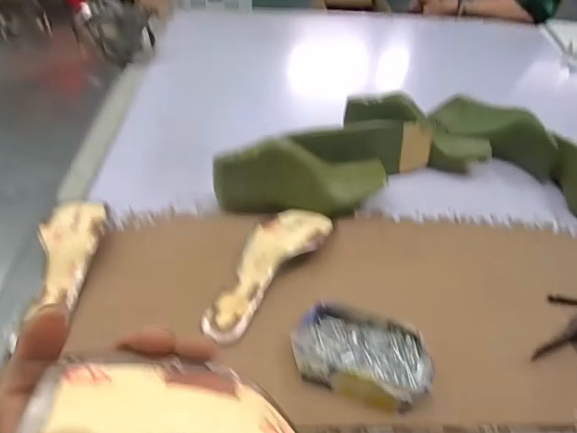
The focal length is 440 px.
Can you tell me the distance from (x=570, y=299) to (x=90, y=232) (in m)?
0.56

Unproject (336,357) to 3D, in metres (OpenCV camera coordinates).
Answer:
(0.047, 0.138, 0.427)

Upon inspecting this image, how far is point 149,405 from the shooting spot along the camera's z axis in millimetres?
176

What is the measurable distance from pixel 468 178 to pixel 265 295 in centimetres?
39.1

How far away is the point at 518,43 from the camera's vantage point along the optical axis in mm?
1273

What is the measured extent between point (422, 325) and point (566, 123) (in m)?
0.98

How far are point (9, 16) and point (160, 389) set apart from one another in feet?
3.74

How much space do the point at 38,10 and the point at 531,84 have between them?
1.31 meters

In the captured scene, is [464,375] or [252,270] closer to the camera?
[464,375]

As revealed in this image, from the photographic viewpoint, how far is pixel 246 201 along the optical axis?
572 mm

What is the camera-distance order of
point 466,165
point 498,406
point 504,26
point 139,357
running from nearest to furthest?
1. point 139,357
2. point 498,406
3. point 466,165
4. point 504,26

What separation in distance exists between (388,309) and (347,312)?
0.05 meters

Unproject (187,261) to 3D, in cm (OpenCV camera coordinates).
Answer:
(-12.3, 5.5, 52.9)

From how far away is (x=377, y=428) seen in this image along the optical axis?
0.38 meters

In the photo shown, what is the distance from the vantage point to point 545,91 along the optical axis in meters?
1.21

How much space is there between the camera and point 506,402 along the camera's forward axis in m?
0.41

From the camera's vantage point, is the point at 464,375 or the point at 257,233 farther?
the point at 257,233

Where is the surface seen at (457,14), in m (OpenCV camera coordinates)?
(0.504, -0.603, 1.316)

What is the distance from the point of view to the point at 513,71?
1.31 metres

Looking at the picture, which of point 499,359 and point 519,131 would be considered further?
point 519,131

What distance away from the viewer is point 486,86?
136.7cm

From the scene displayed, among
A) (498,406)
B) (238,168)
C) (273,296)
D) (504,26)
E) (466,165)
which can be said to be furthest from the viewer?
(504,26)

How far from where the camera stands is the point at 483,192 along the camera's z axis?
65.3 cm
